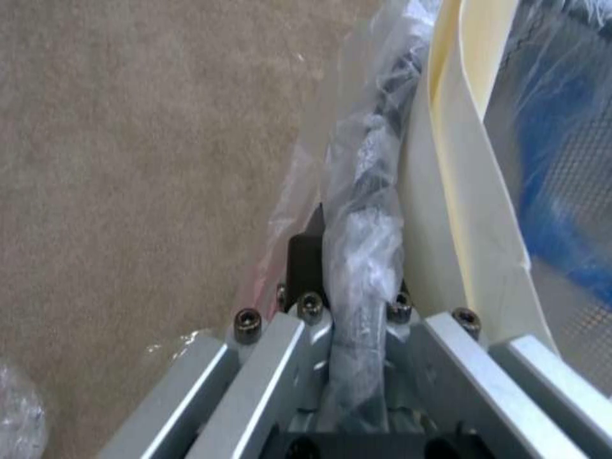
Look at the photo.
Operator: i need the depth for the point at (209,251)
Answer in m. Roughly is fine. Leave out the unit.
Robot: 0.48
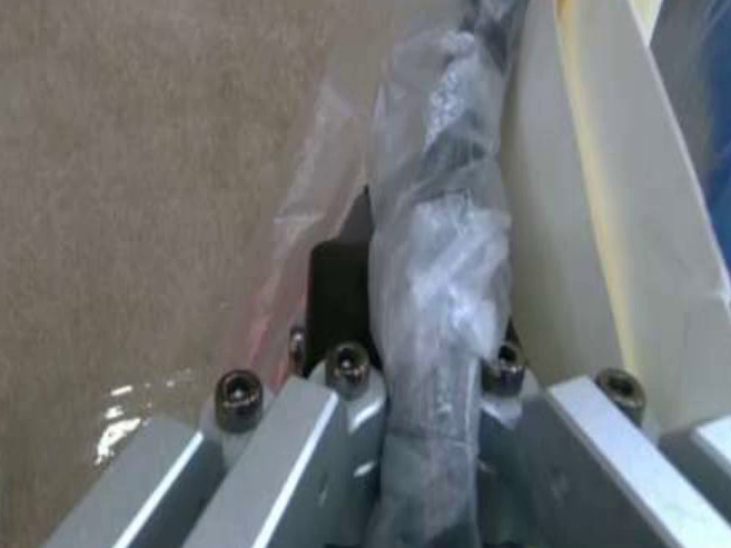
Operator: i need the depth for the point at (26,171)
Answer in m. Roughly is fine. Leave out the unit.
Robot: 0.46
